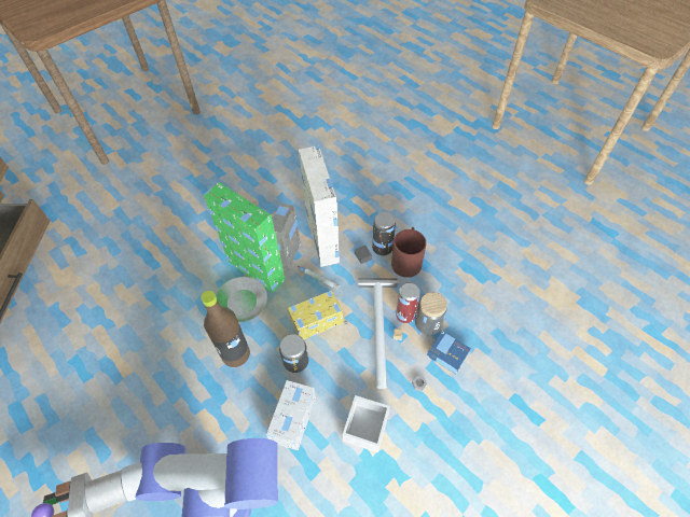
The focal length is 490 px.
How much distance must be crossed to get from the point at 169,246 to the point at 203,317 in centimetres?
28.5

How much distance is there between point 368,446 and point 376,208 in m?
0.747

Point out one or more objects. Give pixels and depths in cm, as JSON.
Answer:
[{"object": "can", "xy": [408, 302], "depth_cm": 124.7}, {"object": "box", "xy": [286, 234], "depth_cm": 134.7}]

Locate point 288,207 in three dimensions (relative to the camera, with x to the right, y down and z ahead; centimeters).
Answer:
(-15.6, -14.1, 135.4)

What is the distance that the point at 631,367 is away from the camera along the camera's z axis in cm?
126.5

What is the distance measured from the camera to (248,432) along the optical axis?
118.7 cm

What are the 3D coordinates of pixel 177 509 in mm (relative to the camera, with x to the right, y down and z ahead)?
(-373, 560, 1093)

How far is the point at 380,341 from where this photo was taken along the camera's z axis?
1.289m

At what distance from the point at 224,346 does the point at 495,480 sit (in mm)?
698

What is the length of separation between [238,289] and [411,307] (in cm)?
49.8

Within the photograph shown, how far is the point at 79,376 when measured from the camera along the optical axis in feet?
4.181

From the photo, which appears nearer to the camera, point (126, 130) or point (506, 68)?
point (126, 130)

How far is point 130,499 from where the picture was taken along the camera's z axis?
3.302 feet

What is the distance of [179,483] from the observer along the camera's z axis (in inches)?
37.11

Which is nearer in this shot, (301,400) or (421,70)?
(301,400)

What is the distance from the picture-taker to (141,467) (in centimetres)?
101.7

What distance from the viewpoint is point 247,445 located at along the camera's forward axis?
844 millimetres
